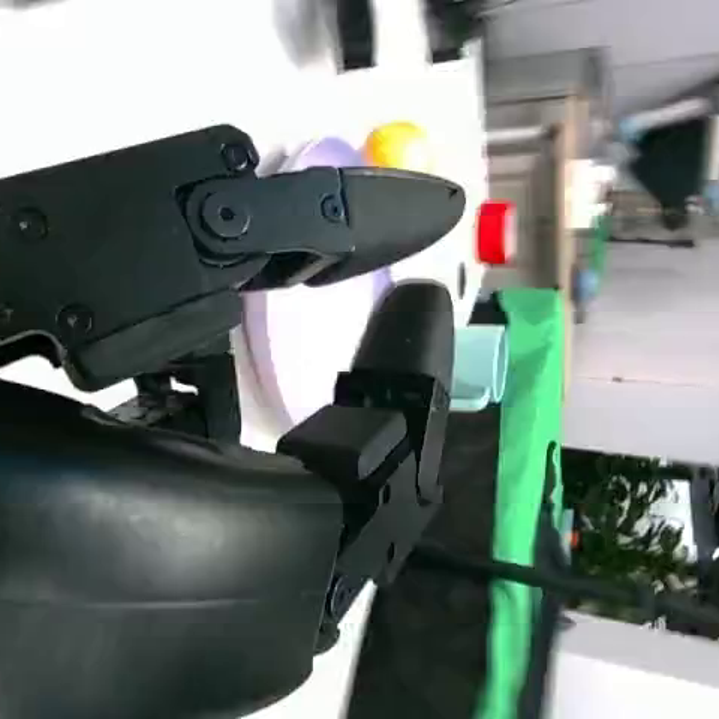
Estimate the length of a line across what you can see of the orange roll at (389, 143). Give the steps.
True span ≈ 5.4 cm
Endpoints: (365, 141), (431, 149)
Span in the image = √((431 − 365)² + (149 − 141)²) = 66 px
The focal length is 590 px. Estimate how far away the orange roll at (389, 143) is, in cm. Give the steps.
Distance = focal length × true span ÷ span in the image = 590 × 5.4 ÷ 66 = 48.3 cm
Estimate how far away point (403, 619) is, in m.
0.805
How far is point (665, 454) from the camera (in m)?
2.635
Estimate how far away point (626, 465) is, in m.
4.175
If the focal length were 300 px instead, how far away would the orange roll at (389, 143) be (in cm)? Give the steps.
Distance = focal length × true span ÷ span in the image = 300 × 5.4 ÷ 66 = 24.5 cm
